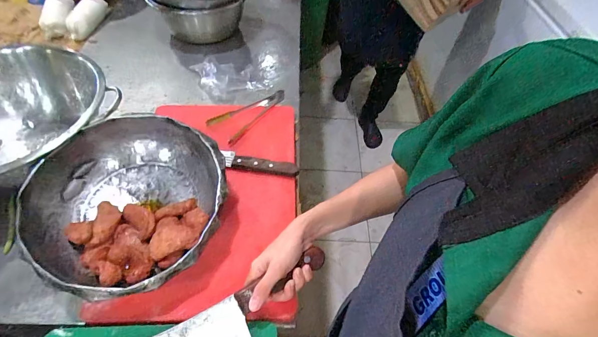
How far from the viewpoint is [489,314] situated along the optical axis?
0.565 ft

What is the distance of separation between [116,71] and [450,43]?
71.92 inches

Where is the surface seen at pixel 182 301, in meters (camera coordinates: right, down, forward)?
(-0.170, 0.193, 0.475)

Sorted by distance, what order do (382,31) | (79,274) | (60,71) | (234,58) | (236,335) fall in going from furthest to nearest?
(382,31)
(234,58)
(60,71)
(79,274)
(236,335)

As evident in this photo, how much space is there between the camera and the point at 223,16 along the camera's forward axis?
87.3 cm

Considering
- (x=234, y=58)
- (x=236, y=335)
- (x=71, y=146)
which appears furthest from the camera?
(x=234, y=58)

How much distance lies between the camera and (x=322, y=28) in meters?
2.214

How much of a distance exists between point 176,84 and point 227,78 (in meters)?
0.146

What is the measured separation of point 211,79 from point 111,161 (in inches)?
11.30

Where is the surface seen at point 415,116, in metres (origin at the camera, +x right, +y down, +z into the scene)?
(0.769, -0.344, 2.146)

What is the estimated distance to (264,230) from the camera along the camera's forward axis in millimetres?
559

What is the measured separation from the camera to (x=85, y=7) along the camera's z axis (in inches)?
37.44

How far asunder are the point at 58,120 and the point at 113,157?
0.241 metres

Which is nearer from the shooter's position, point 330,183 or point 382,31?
point 382,31

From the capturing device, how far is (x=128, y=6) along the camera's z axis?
45.39 inches

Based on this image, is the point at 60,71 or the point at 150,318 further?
the point at 60,71

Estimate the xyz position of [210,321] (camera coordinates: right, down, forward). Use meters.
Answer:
(-0.112, 0.193, 0.411)

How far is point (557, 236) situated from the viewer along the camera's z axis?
15.4 centimetres

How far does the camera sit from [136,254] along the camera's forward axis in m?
0.471

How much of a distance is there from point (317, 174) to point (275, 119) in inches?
41.98

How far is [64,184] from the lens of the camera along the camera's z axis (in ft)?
1.744

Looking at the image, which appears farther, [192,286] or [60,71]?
[60,71]

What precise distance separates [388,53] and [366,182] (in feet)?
4.278
